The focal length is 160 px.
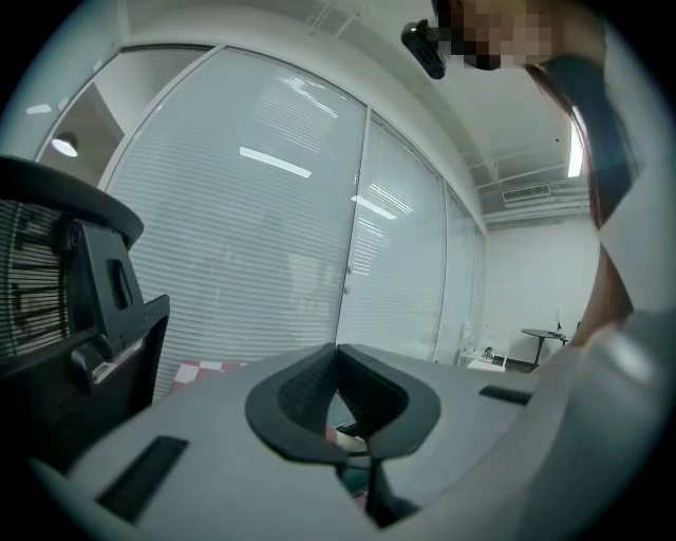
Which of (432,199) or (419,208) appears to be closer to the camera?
(419,208)

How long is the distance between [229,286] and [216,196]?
0.33 metres

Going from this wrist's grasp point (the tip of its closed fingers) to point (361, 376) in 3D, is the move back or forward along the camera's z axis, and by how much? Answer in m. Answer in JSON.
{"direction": "back", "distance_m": 0.032}

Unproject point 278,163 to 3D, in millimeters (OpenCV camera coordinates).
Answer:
(-252, -442, 573)

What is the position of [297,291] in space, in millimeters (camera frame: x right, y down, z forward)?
(-165, 91, 623)

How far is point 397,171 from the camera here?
977mm

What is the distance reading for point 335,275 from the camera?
714 mm

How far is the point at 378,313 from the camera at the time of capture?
84.0 cm

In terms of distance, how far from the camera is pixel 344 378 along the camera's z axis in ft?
0.30

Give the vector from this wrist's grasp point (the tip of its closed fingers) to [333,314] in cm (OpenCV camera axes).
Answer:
(-3.2, 15.5, 59.5)

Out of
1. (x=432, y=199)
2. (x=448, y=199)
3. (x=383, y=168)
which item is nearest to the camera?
(x=383, y=168)

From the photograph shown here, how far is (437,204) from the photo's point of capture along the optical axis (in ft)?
4.17

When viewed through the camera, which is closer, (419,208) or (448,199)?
(419,208)

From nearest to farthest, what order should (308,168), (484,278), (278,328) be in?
(278,328) < (308,168) < (484,278)

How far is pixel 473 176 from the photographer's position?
88.98 inches

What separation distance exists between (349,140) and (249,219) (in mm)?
716

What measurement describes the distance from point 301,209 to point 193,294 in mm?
516

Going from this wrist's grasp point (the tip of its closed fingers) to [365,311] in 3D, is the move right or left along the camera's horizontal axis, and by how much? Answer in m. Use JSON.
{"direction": "right", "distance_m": 0.132}

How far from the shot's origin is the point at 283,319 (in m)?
0.59

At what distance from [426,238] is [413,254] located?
0.23 meters

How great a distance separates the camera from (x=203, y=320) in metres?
0.44

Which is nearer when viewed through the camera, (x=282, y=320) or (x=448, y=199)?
(x=282, y=320)

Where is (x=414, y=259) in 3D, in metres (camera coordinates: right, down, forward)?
(0.518, -0.063, 1.023)

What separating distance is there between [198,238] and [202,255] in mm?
61

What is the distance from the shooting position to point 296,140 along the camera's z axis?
1.997 ft

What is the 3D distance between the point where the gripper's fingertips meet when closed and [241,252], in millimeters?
551

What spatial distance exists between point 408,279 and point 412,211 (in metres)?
0.48
